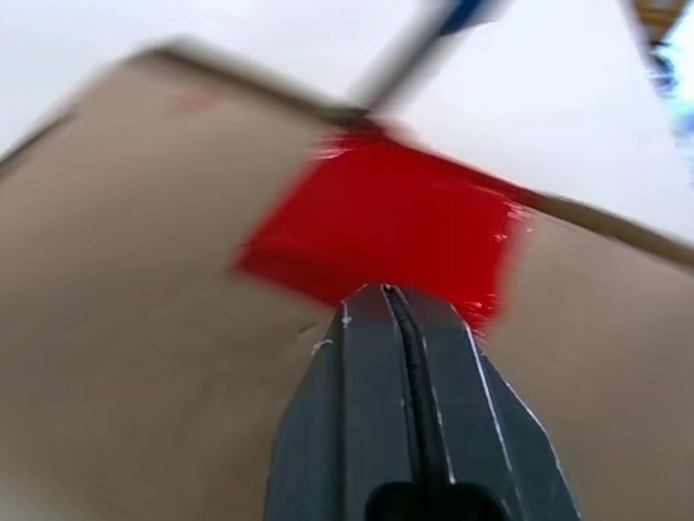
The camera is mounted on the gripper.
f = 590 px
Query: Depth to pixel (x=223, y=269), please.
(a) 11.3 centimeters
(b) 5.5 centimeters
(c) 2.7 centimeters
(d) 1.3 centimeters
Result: (a)
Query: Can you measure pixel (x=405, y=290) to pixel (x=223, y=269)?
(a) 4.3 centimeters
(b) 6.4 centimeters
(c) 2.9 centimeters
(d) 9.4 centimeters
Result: (a)
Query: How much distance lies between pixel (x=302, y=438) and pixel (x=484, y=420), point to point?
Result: 1.9 centimeters
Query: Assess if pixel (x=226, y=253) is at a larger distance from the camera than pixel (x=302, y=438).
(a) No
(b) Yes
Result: (b)
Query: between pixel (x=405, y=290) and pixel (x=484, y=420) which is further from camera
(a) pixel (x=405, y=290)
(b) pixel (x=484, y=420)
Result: (a)
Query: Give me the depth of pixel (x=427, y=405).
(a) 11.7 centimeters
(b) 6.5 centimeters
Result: (b)
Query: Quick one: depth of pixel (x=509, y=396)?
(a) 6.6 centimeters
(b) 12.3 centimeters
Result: (a)
